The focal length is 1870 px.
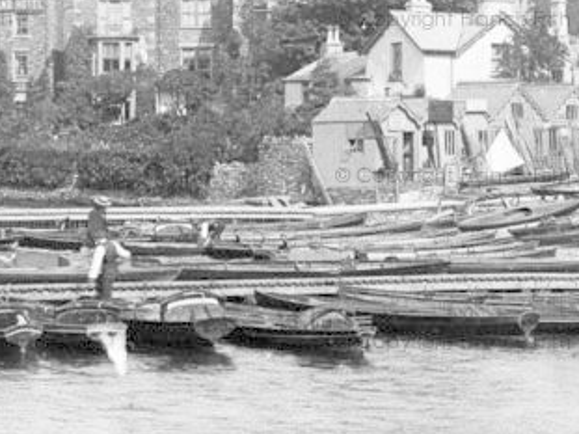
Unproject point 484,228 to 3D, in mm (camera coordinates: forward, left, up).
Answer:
(63575, -6589, -373)

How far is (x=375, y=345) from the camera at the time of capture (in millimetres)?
44059

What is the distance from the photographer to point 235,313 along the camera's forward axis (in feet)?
145

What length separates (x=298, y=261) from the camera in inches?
2060

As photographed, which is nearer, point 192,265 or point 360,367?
point 360,367

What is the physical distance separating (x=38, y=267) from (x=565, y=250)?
17429 mm

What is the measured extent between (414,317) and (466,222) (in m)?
20.2

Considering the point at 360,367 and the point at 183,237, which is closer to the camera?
the point at 360,367

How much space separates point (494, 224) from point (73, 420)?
30.5 m

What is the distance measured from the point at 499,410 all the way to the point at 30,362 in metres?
10.5

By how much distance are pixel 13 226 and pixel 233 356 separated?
127 feet

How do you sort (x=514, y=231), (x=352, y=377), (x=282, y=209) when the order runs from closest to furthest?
(x=352, y=377)
(x=514, y=231)
(x=282, y=209)

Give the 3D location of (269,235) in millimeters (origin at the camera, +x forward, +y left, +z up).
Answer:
(66630, 729, -662)

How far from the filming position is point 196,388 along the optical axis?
3882 centimetres

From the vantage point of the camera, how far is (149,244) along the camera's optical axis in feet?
205

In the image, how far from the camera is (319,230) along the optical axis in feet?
222

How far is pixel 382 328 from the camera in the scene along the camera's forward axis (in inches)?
1787

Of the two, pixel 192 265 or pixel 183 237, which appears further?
pixel 183 237

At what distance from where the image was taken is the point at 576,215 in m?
66.2

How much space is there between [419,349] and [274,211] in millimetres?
30477

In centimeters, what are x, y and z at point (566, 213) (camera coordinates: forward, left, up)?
(6621, -972, 14)

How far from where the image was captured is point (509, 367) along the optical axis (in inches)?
1644

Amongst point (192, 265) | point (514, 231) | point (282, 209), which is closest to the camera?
point (192, 265)
